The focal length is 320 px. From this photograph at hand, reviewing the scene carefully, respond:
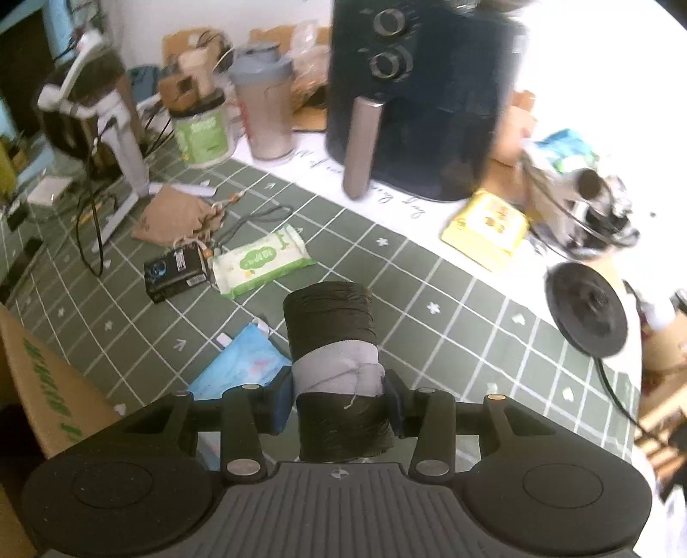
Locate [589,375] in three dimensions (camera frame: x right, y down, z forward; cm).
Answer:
(30.4, 9.2, 29.5)

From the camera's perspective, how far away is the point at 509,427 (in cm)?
6.8

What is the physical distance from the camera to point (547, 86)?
0.426m

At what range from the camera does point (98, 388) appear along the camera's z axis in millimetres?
274

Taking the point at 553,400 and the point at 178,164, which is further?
the point at 178,164

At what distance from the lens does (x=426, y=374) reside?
0.301 metres

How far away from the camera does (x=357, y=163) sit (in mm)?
362

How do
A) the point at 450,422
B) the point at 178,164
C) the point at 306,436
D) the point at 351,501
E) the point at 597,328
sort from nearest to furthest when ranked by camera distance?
the point at 351,501
the point at 450,422
the point at 306,436
the point at 597,328
the point at 178,164

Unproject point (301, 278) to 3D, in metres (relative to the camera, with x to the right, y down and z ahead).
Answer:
(-0.042, -0.023, 0.360)

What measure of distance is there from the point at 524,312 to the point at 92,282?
566 mm

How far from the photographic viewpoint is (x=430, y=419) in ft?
0.254

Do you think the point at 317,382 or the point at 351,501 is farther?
the point at 317,382

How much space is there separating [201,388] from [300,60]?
0.644 meters

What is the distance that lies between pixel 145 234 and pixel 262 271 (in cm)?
19.3

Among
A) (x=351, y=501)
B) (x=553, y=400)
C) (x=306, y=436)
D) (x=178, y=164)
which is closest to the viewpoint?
(x=351, y=501)

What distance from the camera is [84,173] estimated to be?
0.501m

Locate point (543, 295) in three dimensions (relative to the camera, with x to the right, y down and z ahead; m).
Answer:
(0.266, -0.005, 0.357)

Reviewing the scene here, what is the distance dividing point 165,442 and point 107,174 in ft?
2.124

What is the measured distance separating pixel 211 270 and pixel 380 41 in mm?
333

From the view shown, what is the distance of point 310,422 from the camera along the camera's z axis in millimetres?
118

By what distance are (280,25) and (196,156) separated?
61.0 centimetres

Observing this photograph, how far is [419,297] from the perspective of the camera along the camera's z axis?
0.350m
